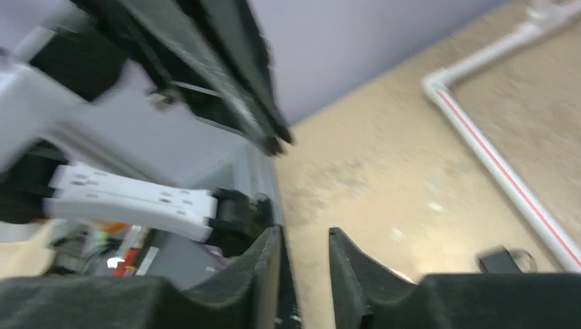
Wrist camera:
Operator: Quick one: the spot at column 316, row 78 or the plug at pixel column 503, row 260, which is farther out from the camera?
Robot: The spot at column 316, row 78
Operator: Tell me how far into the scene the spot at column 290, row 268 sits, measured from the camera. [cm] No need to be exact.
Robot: Approx. 55 cm
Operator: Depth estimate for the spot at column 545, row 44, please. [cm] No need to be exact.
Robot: Approx. 52 cm
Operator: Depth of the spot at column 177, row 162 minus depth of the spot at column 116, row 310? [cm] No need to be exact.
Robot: Approx. 78 cm
